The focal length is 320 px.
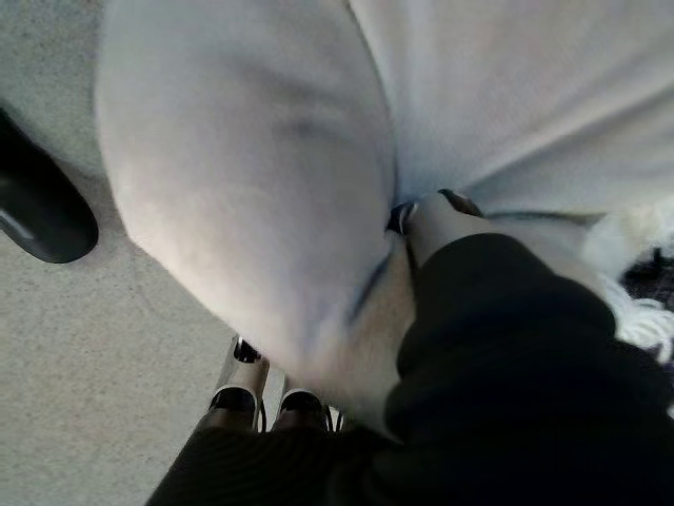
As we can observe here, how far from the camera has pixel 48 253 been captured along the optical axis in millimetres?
321

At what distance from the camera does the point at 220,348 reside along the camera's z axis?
381 millimetres

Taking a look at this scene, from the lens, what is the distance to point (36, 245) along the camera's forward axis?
0.31 metres

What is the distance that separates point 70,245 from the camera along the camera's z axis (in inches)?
12.78

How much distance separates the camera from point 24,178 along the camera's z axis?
0.29 metres

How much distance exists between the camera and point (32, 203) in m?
0.30

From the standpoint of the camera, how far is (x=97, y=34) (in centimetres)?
32.4
